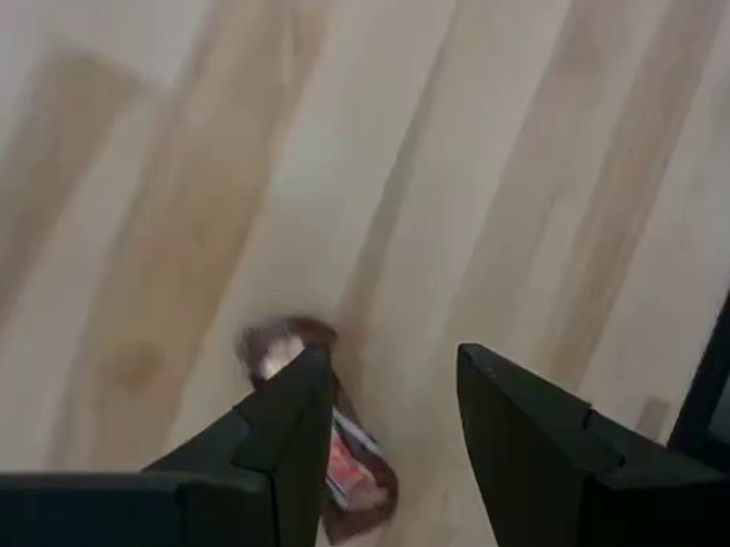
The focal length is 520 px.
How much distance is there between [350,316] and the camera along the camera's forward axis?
0.698 feet

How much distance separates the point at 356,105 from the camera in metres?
0.204

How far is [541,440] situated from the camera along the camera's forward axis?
70mm

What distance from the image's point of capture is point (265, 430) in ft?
0.222

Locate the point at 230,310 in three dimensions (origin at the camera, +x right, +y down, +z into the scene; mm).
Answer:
(-52, 14, 199)

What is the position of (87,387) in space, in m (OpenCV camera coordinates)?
(-0.103, 0.042, 0.188)

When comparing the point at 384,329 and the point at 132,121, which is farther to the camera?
the point at 384,329

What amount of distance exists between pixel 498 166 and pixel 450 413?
109 mm

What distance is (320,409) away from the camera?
8.4 centimetres

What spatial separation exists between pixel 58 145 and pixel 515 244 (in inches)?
7.22

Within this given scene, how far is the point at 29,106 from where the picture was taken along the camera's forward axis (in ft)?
0.567

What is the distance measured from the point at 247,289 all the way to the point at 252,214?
0.029 metres

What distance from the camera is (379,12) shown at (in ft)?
0.662

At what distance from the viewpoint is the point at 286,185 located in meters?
0.200

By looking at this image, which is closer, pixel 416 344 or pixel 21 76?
pixel 21 76

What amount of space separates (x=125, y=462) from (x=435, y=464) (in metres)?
0.129
